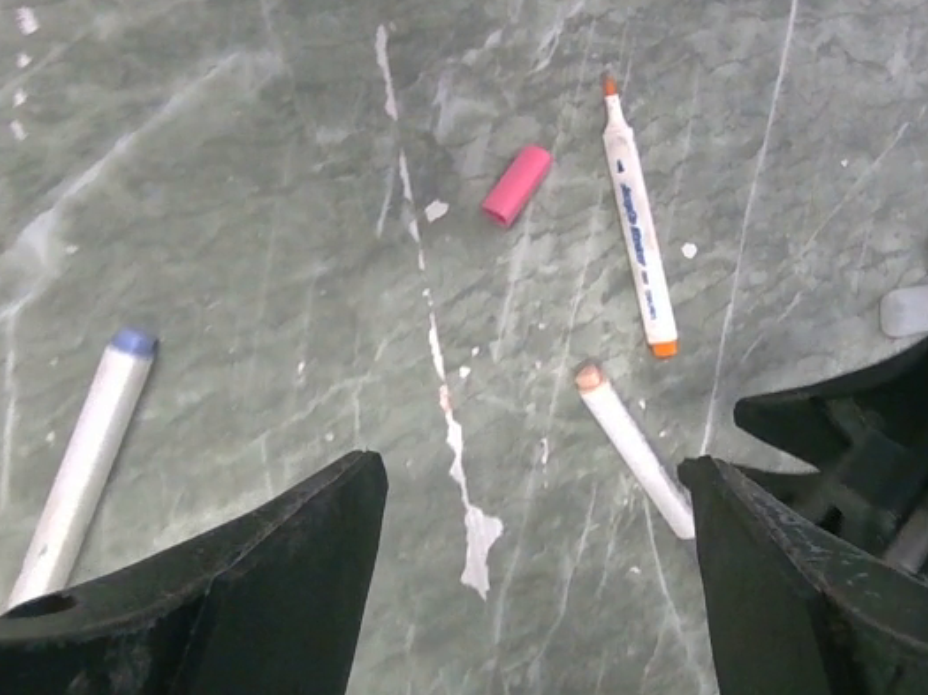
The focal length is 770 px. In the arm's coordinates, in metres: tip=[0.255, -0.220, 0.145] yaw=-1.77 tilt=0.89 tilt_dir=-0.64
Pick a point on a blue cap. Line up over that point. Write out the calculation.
Blue cap: at (131, 342)
Going straight down, the gripper lands at: (372, 387)
Offset right in the picture ≈ -0.075 m
Offset up in the picture ≈ 0.018 m
Picture right, in the arm's axes = (cos(yaw), sin(yaw)) = (cos(-1.77), sin(-1.77)) = (-0.198, -0.980)
Picture up, in the arm's axes = (-sin(yaw), cos(yaw)) = (0.980, -0.198)
Move = offset right * picture right + offset up * picture up = -0.075 * (-0.198, -0.980) + 0.018 * (0.980, -0.198) = (0.032, 0.070) m
Target = tip + move = (0.255, -0.220) + (0.032, 0.070) = (0.287, -0.150) m
Length of the move = sqrt(0.032^2 + 0.070^2) = 0.077 m
Lined up before the move (within 0.02 m)? 0.077 >= 0.02, so no
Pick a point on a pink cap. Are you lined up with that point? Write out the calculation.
Pink cap: at (506, 200)
Going straight down, the gripper lands at: (372, 387)
Offset right in the picture ≈ 0.047 m
Offset up in the picture ≈ 0.068 m
Picture right, in the arm's axes = (cos(yaw), sin(yaw)) = (cos(-1.77), sin(-1.77)) = (-0.198, -0.980)
Picture up, in the arm's axes = (-sin(yaw), cos(yaw)) = (0.980, -0.198)
Move = offset right * picture right + offset up * picture up = 0.047 * (-0.198, -0.980) + 0.068 * (0.980, -0.198) = (0.057, -0.060) m
Target = tip + move = (0.255, -0.220) + (0.057, -0.060) = (0.312, -0.280) m
Length of the move = sqrt(0.057^2 + (-0.060)^2) = 0.083 m
Lined up (within 0.02 m)? 0.083 >= 0.02, so no
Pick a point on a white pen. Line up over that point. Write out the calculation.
White pen: at (630, 195)
Going straight down, the gripper lands at: (372, 387)
Offset right in the picture ≈ 0.099 m
Offset up in the picture ≈ 0.073 m
Picture right, in the arm's axes = (cos(yaw), sin(yaw)) = (cos(-1.77), sin(-1.77)) = (-0.198, -0.980)
Picture up, in the arm's axes = (-sin(yaw), cos(yaw)) = (0.980, -0.198)
Move = offset right * picture right + offset up * picture up = 0.099 * (-0.198, -0.980) + 0.073 * (0.980, -0.198) = (0.052, -0.111) m
Target = tip + move = (0.255, -0.220) + (0.052, -0.111) = (0.307, -0.331) m
Length of the move = sqrt(0.052^2 + (-0.111)^2) = 0.123 m
Lined up before the move (within 0.02 m)? 0.123 >= 0.02, so no
